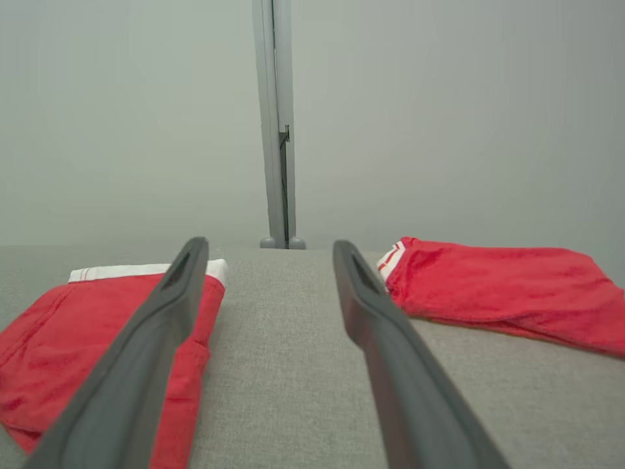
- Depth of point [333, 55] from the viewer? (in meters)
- 0.596 meters
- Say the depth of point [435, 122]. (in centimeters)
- 64.1 centimeters
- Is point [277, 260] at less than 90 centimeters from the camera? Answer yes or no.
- yes
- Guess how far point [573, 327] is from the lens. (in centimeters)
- 29.3 centimeters
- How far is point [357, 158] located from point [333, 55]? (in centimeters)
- 20.1 centimeters
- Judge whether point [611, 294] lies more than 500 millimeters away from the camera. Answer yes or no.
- no
